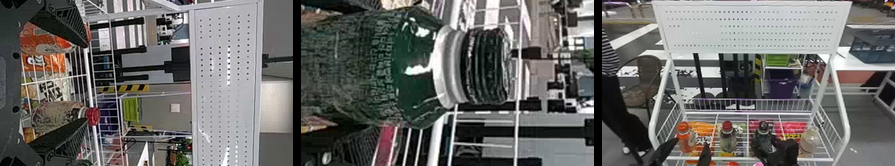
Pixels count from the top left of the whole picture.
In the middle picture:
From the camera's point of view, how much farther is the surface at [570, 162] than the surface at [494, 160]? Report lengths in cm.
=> My estimate is 28 cm.
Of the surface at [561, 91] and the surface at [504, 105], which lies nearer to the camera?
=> The surface at [504, 105] is nearer.
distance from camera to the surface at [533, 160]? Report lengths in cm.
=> 141 cm or so.
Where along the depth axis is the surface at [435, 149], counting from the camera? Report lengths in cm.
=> 35 cm, roughly.
